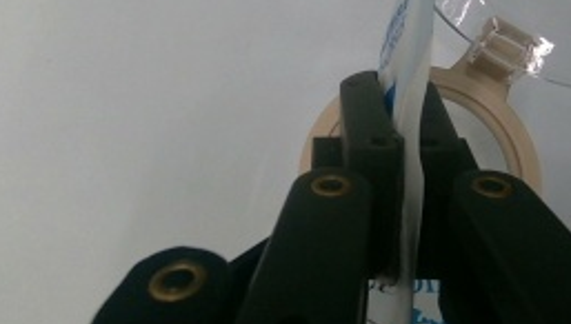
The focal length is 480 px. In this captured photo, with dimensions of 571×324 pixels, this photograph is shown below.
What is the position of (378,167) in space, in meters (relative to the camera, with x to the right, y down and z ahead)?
(0.017, 0.001, 0.086)

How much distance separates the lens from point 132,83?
0.28 metres

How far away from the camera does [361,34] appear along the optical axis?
25.3cm

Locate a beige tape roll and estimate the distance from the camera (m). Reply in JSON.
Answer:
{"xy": [496, 125], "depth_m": 0.149}

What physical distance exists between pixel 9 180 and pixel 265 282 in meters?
0.27

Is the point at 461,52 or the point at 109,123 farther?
the point at 109,123

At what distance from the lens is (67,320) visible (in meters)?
0.27

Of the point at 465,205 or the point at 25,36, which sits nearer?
the point at 465,205

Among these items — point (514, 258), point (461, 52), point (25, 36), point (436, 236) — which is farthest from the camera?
point (25, 36)

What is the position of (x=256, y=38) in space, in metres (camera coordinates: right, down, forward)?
(-0.015, -0.068, 0.263)

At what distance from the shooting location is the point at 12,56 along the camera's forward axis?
28.9 centimetres

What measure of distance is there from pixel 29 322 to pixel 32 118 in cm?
10.9

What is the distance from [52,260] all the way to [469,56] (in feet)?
0.78

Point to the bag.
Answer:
(412, 125)

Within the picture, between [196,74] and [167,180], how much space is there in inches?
2.34

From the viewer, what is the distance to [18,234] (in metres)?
0.28

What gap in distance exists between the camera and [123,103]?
275mm

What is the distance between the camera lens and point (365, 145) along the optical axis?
87 millimetres

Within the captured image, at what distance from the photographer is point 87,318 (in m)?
0.27
